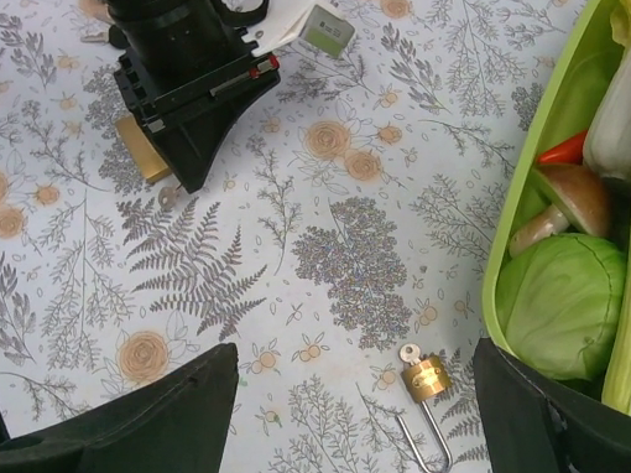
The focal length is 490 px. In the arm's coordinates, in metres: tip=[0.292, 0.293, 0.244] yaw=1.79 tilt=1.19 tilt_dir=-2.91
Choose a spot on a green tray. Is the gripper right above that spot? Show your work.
Green tray: at (587, 66)
Where the gripper would land: (365, 410)
Gap right in the image ~ 0.196 m
Gap up in the image ~ 0.294 m
Image right, in the arm's axes = (cos(yaw), sin(yaw)) = (cos(1.79), sin(1.79)) = (-0.217, 0.976)
Image up, in the arm's axes = (-sin(yaw), cos(yaw)) = (-0.976, -0.217)
Move = gap right * image right + gap up * image up = 0.196 * (-0.217, 0.976) + 0.294 * (-0.976, -0.217) = (-0.329, 0.127) m
Goal = tip + move = (0.292, 0.293) + (-0.329, 0.127) = (-0.037, 0.420) m
Distance to move = sqrt((-0.329)**2 + 0.127**2) = 0.353 m
Lined up (within 0.02 m)? 0.353 >= 0.02, so no
